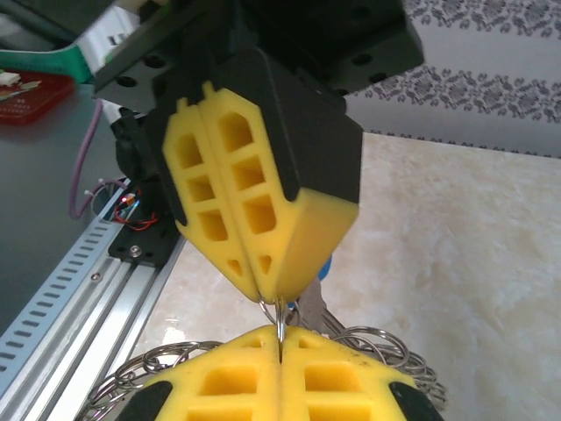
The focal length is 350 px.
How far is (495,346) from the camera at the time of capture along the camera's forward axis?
0.349 m

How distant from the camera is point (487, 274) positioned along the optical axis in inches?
16.23

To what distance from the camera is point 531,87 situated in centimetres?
57.7

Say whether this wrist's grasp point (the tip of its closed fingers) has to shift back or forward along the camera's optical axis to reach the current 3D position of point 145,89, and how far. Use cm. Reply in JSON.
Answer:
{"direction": "forward", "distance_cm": 3.0}

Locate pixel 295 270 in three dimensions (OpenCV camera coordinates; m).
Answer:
(0.004, 0.016, 0.100)

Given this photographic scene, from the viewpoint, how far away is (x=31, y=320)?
0.347 metres

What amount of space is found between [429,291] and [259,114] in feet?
1.214

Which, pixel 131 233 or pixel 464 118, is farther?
pixel 464 118

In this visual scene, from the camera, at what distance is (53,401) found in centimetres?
29.8

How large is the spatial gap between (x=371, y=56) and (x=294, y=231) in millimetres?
68

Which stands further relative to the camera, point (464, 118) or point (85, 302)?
point (464, 118)

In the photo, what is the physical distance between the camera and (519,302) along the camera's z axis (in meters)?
0.387

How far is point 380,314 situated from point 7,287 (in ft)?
1.336

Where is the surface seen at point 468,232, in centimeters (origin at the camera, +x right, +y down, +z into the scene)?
(25.1, 2.5, 45.8)

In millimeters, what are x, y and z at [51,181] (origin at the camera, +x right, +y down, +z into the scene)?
(-332, -48, 494)

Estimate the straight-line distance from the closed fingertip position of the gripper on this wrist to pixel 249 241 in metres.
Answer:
0.030

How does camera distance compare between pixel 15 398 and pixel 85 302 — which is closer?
pixel 15 398

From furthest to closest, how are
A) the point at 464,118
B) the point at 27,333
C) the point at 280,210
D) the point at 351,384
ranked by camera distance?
the point at 464,118 > the point at 27,333 > the point at 280,210 > the point at 351,384

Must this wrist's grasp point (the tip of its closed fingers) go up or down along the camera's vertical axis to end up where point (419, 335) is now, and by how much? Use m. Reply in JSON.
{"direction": "down", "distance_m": 0.090}

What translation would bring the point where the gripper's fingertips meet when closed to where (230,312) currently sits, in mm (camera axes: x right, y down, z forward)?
(-53, 68, 270)

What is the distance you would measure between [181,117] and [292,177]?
0.042m

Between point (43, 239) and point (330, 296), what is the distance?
35.6 centimetres

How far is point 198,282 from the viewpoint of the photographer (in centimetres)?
38.7

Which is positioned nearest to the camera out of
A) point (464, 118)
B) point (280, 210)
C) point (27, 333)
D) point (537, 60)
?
point (280, 210)

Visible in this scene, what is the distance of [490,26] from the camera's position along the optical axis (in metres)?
0.526

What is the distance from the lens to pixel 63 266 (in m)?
0.395

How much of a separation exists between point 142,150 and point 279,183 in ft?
0.978
